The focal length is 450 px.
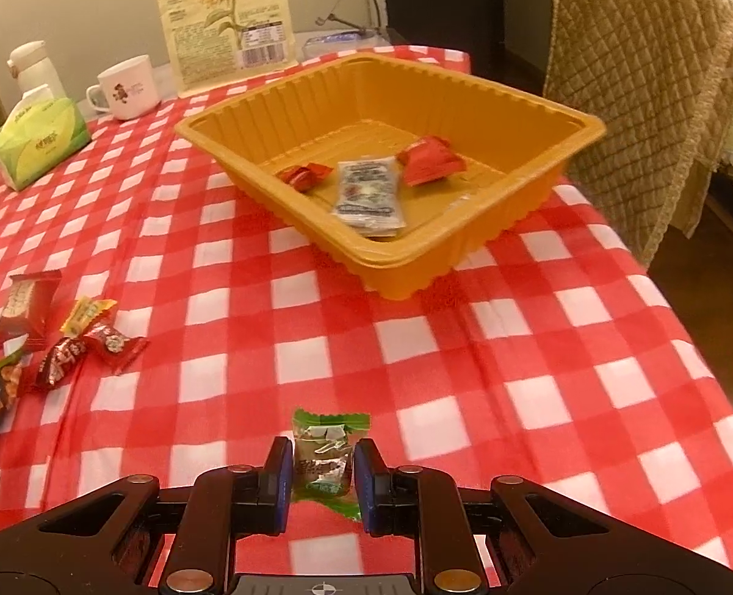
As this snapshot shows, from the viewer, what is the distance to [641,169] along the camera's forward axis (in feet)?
2.215

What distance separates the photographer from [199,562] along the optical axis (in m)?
0.055

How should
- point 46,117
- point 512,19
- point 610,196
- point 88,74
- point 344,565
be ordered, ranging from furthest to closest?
1. point 512,19
2. point 88,74
3. point 610,196
4. point 46,117
5. point 344,565

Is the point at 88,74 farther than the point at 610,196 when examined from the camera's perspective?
Yes

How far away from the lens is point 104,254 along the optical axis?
1.085 ft

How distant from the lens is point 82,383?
235mm

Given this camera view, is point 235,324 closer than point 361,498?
No

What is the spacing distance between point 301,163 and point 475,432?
28.7 cm

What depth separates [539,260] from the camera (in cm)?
28.0

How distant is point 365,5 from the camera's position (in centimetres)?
114.2

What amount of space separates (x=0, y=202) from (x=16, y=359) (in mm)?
408

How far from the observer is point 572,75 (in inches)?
30.08

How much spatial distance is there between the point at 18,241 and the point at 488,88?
0.480 m

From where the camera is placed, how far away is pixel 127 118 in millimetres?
577

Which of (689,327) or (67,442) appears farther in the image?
(689,327)

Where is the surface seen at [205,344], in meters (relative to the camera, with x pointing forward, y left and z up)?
(0.252, 0.092, -0.026)

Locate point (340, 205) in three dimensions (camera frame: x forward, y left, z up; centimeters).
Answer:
(29.6, 1.7, 6.0)

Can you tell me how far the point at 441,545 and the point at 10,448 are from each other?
0.905 feet

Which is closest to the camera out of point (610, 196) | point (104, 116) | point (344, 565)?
point (344, 565)

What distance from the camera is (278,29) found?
0.596 metres

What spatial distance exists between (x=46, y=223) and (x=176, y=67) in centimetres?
33.6

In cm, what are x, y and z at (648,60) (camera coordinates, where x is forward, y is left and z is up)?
(58.3, -48.0, 40.7)

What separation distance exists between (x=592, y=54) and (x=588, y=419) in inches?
30.97
